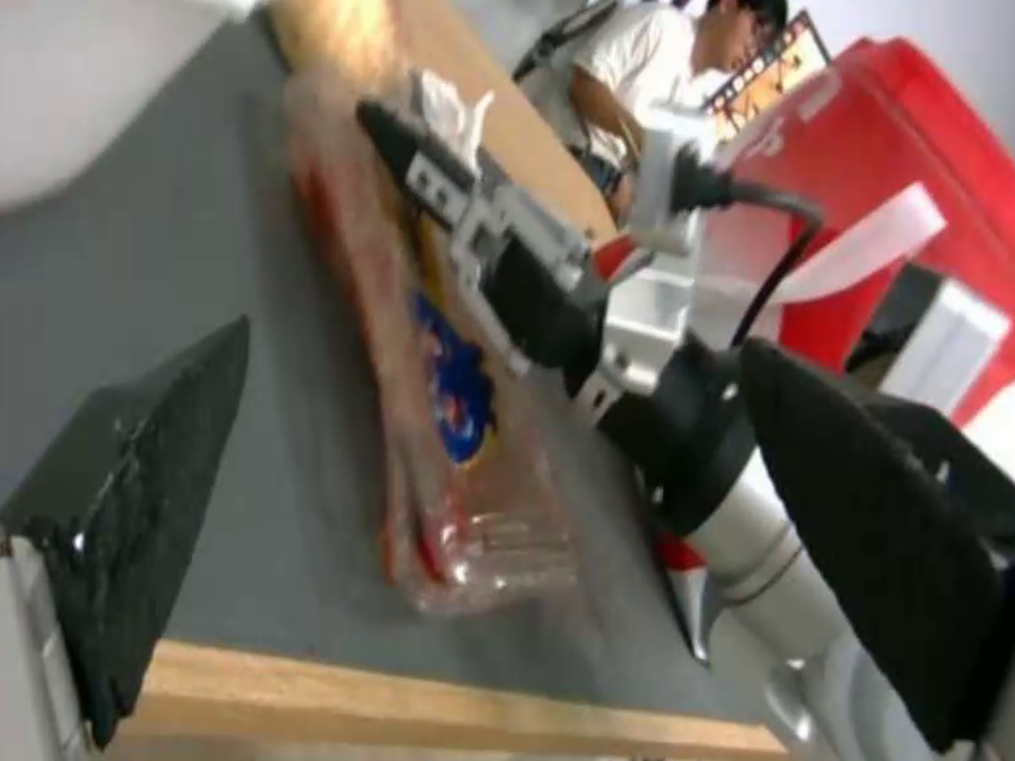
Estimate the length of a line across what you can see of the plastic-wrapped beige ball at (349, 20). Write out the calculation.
Actual size ≈ 6.4 cm
Edge pixels: (278, 44), (394, 6)
Size in the image = √((394 - 278)² + (44 - 6)²) = 122 px
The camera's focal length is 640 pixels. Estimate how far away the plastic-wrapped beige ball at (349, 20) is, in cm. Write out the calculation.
Depth = focal length × actual size / size in the image = 640 × 6.4 / 122 = 33.6 cm
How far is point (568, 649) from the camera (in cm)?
30.5
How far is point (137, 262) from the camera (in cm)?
20.6
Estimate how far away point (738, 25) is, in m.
1.99
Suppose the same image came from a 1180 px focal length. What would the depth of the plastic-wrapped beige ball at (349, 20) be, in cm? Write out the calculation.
Depth = focal length × actual size / size in the image = 1180 × 6.4 / 122 = 61.9 cm
